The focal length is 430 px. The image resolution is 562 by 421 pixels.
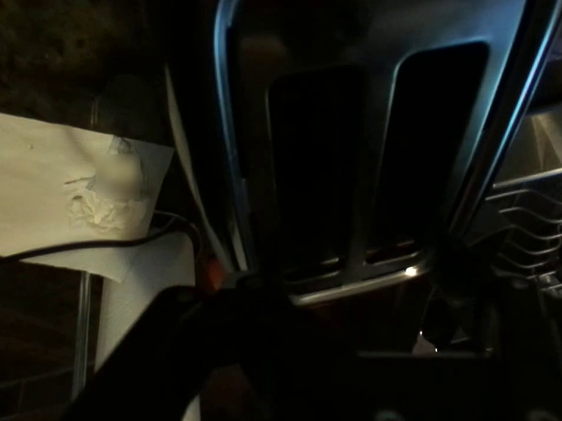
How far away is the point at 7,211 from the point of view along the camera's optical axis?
37.8 cm

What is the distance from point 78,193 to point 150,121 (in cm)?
9.1

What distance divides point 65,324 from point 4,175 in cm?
26.0

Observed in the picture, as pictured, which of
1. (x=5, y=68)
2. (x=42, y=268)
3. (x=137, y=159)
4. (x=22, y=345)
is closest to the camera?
(x=5, y=68)

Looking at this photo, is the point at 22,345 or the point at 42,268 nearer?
the point at 42,268

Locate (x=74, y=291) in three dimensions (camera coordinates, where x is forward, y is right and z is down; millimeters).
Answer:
(498, -239, 94)

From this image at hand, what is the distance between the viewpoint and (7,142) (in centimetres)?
33.5

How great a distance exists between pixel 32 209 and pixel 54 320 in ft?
0.70

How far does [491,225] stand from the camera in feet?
1.07

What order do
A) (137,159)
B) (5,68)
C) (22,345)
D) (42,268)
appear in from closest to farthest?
1. (5,68)
2. (137,159)
3. (42,268)
4. (22,345)

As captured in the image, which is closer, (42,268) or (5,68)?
(5,68)

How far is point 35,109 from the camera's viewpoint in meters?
0.32

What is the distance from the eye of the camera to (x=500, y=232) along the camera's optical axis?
1.066 feet

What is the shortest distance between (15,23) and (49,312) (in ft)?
1.18

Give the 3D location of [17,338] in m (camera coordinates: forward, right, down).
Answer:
(0.539, -0.331, 0.161)

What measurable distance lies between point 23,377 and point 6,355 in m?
0.07

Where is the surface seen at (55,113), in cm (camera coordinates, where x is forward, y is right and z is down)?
(32.9, -17.2, -7.4)

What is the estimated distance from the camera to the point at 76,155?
352 millimetres

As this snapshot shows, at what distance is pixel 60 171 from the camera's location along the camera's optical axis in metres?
0.36

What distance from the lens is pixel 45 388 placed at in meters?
0.61

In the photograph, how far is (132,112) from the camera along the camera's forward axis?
34.2 cm

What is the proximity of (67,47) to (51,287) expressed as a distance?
0.971ft

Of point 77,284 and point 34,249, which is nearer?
point 34,249
